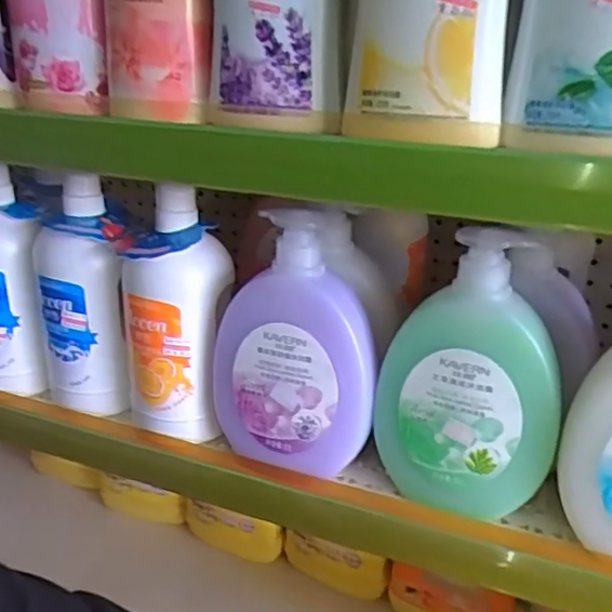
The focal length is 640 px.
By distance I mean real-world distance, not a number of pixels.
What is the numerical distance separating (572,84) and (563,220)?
0.087m

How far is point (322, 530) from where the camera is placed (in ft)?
1.692

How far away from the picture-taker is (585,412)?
0.450m

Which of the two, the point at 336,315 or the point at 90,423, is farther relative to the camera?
the point at 90,423

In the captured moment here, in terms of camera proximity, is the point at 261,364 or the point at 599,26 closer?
the point at 599,26

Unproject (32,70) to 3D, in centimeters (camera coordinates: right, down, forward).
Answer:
(-22.1, -19.0, 52.0)

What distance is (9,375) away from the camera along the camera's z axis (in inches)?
25.07

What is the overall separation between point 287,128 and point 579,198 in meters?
0.196

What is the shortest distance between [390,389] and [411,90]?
0.231m

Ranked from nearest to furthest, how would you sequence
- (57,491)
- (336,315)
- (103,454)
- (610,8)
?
(610,8) → (336,315) → (103,454) → (57,491)

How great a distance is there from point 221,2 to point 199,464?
373 millimetres

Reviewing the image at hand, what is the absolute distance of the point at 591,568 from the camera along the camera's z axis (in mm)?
454

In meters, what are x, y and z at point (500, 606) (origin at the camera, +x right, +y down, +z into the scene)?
(0.215, 0.332, 0.712)

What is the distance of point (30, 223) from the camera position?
59.4 centimetres

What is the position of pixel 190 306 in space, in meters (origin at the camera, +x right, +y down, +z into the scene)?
(-0.100, 0.000, 0.558)

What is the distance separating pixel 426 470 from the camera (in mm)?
500

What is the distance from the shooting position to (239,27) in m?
0.459

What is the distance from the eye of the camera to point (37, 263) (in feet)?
1.903

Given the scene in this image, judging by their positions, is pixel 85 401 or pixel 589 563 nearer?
pixel 589 563

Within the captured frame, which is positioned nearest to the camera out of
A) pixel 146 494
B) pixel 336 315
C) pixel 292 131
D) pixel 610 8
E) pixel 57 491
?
pixel 610 8

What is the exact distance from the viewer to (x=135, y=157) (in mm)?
464

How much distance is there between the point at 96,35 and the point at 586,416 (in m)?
0.472

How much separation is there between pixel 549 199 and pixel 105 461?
17.44 inches
